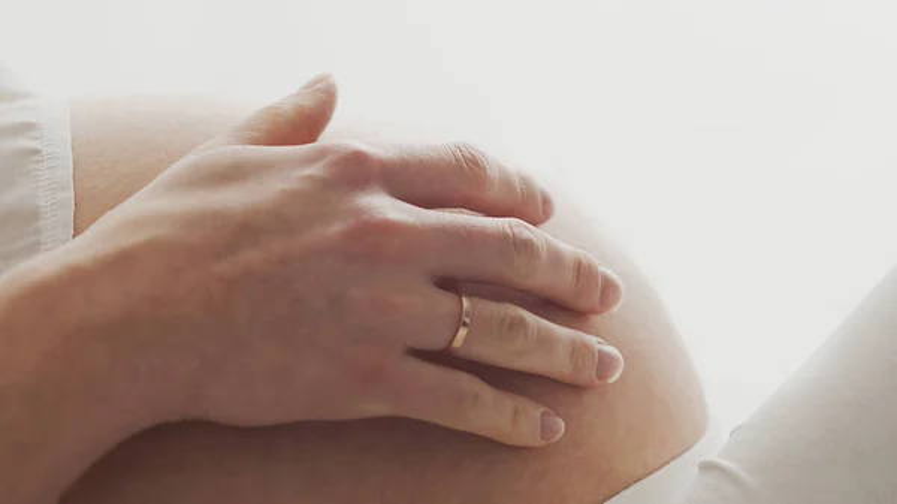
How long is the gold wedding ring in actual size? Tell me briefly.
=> The object referred to as the gold wedding ring is roughly 18 mm long.
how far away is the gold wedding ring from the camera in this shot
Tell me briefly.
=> From the lens, the gold wedding ring is about 533 mm away.
